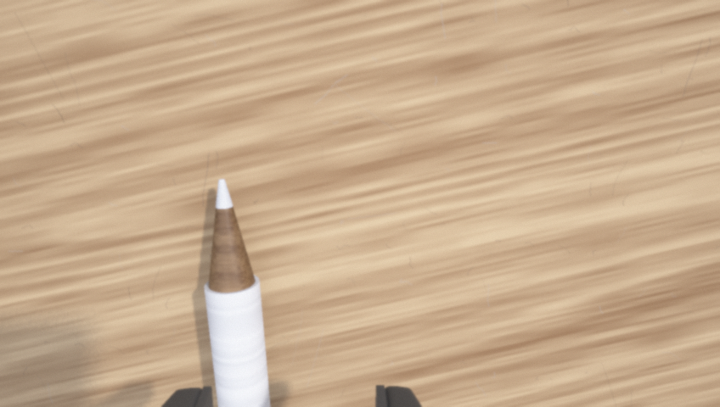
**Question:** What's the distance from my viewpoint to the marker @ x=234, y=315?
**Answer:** 15.4 cm.

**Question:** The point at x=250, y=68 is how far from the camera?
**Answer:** 15.2 cm.

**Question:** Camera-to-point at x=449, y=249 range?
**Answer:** 16.9 cm.

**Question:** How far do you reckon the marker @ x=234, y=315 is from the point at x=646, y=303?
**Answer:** 13.8 cm.

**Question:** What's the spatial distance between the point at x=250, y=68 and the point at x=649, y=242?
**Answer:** 14.1 cm.

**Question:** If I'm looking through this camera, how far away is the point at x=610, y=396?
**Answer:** 18.6 cm.

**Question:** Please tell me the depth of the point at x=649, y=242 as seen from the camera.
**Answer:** 17.1 cm.

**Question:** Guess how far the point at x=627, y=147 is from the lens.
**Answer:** 16.3 cm.

